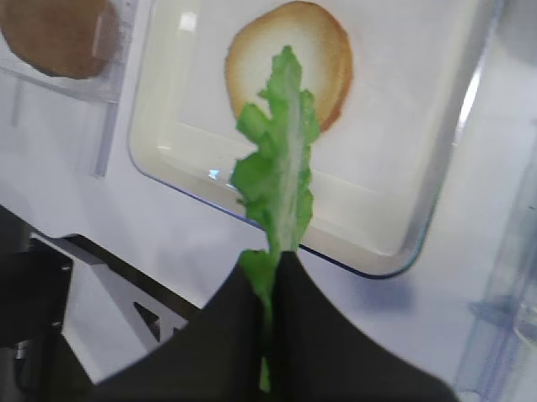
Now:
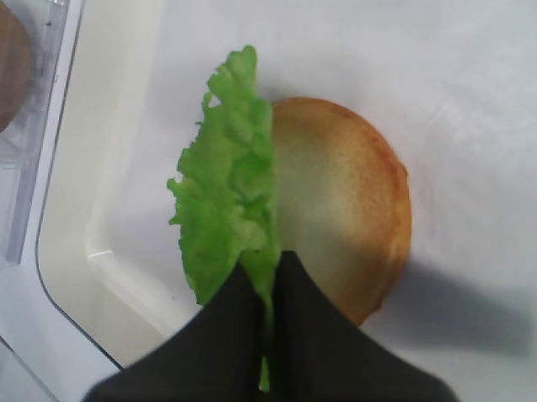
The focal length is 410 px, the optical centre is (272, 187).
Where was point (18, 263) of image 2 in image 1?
[101, 176]
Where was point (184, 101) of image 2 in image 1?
[220, 29]
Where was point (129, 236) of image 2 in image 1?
[187, 127]
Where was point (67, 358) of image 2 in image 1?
[142, 232]
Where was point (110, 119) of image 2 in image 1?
[173, 52]
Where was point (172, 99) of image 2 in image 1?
[213, 30]
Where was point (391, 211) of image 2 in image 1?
[341, 46]
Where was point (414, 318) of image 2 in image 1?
[362, 113]
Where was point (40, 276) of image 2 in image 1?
[129, 158]
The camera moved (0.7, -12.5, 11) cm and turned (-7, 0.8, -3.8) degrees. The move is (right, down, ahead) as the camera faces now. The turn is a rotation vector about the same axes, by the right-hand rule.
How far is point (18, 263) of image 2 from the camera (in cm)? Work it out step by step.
Match in image 1: (101, 176)
Lens distortion: small
With the camera's turn undone = (101, 176) rotated by (7, -0.8, 3.8) degrees = (95, 113)
Parallax in y = 113 − 263 = -150 px
Pixels from centre = 113 − 187 = -74 px
Depth = (focal length × move down − pixels from centre × move ahead) ÷ parallax = (410 × (-12.5) − (-74) × 11) ÷ (-150) = (-5125 − (-814)) ÷ (-150) = -4311 ÷ (-150) = 28.7 cm
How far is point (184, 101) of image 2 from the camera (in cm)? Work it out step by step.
Match in image 1: (220, 29)
Lens distortion: small
With the camera's turn undone = (220, 29) rotated by (7, -0.8, 3.8) degrees = (224, -36)
Parallax in y = -36 − 101 = -137 px
Pixels from centre = -36 − 187 = -223 px
Depth = (focal length × move down − pixels from centre × move ahead) ÷ parallax = (410 × (-12.5) − (-223) × 11) ÷ (-137) = (-5125 − (-2453)) ÷ (-137) = -2672 ÷ (-137) = 19.5 cm
